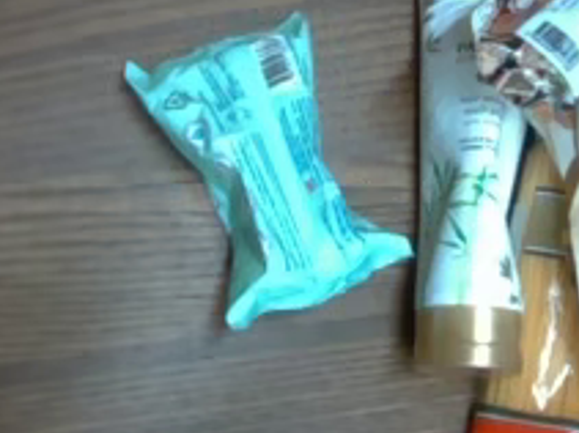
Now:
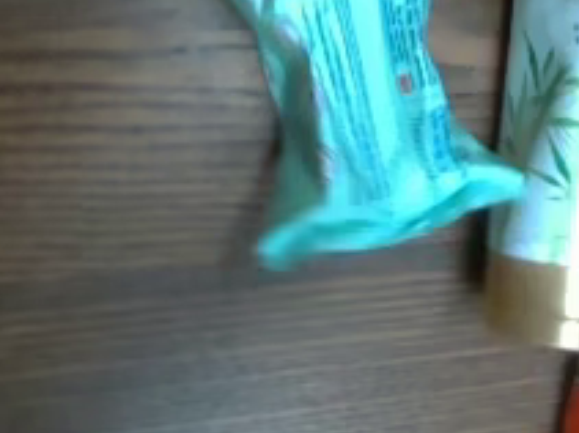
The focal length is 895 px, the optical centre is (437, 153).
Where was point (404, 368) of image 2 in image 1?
[328, 423]
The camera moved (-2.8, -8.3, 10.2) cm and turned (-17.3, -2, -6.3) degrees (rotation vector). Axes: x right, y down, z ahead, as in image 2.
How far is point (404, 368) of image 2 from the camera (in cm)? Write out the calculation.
In image 1: (328, 423)
Lens distortion: small
Without the rotation = (328, 423) rotated by (17.3, 2, 6.3) degrees = (350, 134)
Shift in y = 134 - 368 = -234 px
Pixels from centre = 134 - 153 = -19 px
Depth = (focal length * move down - pixels from centre * move ahead) / shift = (895 * (-8.3) - (-19) * 10.2) / (-234) = (-7428.5 - (-193.8)) / (-234) = -7234.7 / (-234) = 30.9 cm
